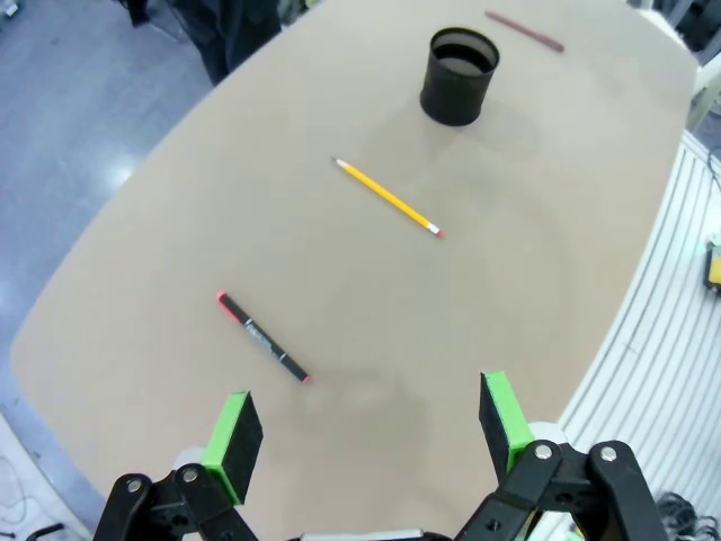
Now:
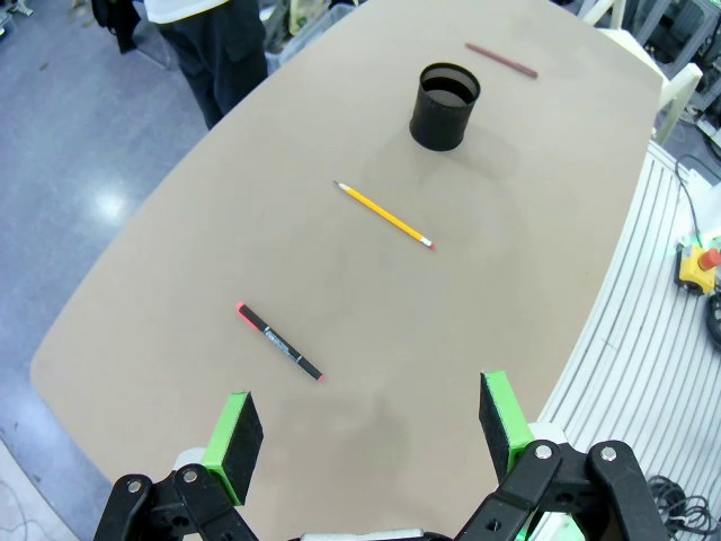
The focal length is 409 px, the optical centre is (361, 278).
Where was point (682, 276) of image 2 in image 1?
[711, 278]
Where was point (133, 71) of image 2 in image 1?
[145, 44]
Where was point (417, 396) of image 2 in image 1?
[414, 404]
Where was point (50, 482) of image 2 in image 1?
[49, 459]
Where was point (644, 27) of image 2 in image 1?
[674, 12]
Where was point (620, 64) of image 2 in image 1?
[652, 44]
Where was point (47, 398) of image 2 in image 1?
[26, 385]
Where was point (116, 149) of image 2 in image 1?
[125, 122]
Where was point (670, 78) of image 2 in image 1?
[703, 65]
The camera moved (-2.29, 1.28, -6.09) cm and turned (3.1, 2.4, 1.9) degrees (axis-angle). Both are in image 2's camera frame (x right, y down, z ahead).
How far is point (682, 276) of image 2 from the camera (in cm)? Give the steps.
Match in image 1: (711, 278)
Lens distortion: too large to triangulate
Estimated depth ≈ 63.2 cm
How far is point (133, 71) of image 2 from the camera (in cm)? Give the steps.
Match in image 1: (145, 44)
Lens distortion: too large to triangulate
Estimated depth ≈ 183.9 cm
